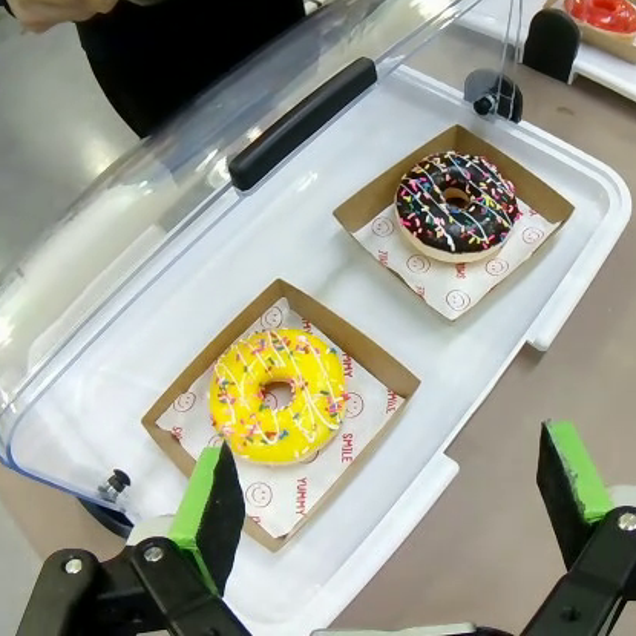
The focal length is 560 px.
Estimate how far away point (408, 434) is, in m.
0.36
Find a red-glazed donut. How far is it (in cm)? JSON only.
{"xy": [601, 8], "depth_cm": 54.8}
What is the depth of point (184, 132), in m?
0.26
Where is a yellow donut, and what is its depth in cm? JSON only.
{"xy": [264, 436], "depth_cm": 33.6}
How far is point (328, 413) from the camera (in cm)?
34.2
